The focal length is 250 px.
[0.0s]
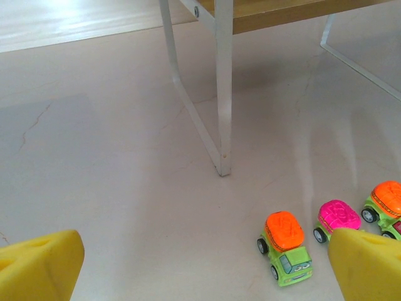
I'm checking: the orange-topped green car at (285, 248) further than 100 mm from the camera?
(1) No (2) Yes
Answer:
2
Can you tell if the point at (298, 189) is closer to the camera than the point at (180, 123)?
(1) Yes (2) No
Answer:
1
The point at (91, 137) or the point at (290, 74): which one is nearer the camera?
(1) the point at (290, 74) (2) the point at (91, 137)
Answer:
2
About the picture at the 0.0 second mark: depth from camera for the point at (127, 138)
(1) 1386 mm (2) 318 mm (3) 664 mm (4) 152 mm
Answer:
2
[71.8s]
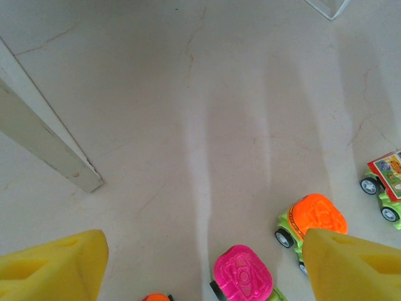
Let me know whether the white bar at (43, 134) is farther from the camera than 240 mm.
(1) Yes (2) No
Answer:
2
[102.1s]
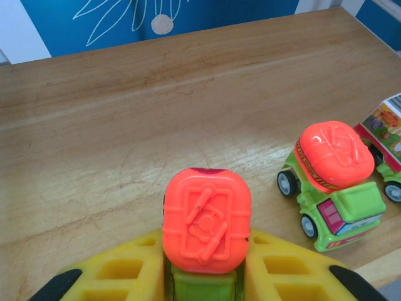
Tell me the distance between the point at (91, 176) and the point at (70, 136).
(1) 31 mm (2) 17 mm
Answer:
1
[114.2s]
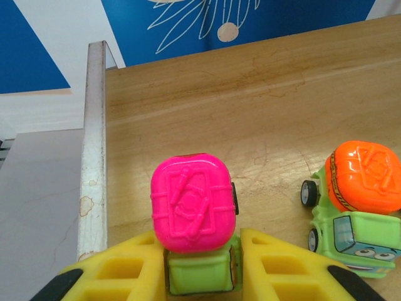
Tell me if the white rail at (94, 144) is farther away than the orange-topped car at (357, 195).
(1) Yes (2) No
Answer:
1
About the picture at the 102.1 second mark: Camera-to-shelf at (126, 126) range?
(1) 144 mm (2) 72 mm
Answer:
1
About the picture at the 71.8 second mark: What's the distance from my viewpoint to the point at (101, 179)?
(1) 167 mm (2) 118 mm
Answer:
1
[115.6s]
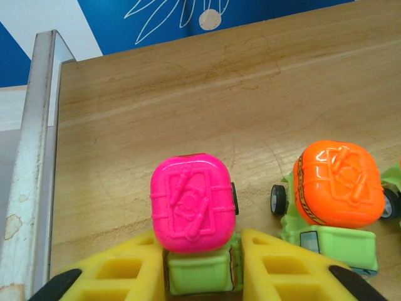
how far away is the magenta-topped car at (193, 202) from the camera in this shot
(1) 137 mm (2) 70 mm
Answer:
2
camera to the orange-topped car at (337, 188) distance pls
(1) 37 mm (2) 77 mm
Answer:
2
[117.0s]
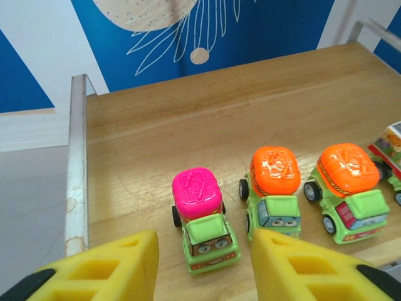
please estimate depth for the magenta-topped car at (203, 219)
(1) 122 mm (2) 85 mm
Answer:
1
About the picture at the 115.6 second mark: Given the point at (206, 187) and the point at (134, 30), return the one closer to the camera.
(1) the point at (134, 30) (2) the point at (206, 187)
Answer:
2
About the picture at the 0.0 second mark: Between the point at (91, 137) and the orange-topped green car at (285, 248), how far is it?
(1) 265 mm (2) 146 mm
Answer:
1
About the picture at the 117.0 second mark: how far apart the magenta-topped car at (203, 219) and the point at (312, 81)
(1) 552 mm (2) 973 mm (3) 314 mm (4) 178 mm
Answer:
4
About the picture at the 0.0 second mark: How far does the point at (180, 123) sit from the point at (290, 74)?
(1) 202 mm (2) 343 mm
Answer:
1
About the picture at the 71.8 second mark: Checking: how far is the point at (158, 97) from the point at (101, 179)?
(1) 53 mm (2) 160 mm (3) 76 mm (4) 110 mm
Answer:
3
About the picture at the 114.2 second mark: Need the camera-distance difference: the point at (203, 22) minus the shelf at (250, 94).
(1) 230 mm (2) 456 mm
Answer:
1
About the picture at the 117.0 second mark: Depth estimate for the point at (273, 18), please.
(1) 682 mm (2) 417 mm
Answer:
2
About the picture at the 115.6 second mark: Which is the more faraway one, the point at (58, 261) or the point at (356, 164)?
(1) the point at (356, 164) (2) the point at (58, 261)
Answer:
2
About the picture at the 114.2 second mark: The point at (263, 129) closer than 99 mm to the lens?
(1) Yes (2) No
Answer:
2
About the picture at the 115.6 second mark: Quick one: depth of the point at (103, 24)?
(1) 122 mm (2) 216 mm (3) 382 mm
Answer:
3
